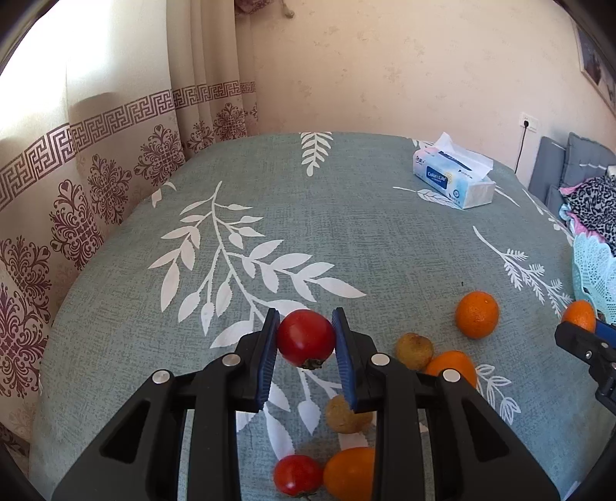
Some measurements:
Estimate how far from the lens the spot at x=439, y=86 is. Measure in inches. 30.4
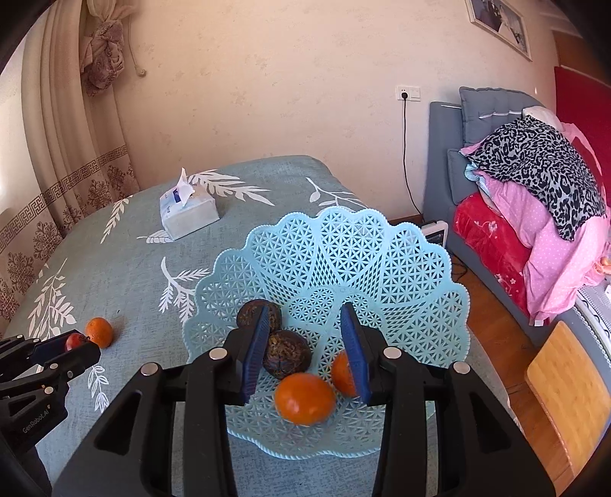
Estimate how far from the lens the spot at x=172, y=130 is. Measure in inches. 35.7
